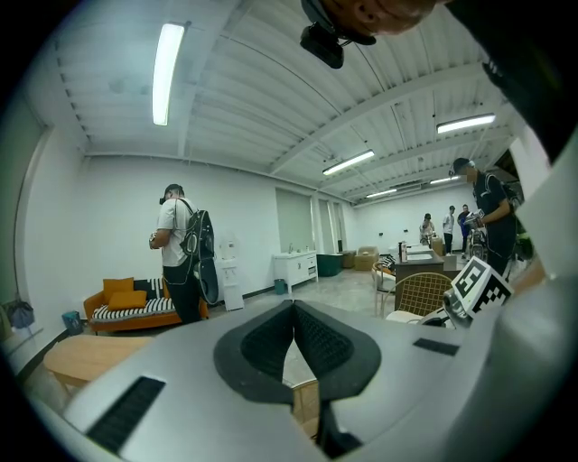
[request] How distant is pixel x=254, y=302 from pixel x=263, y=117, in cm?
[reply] 307.3 cm
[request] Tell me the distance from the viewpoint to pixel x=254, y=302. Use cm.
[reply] 231.3 cm
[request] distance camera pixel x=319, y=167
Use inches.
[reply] 129.2 in
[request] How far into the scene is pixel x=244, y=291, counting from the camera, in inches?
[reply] 99.4 in
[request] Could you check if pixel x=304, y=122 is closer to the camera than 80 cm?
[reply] No
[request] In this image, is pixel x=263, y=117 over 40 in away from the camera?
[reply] Yes
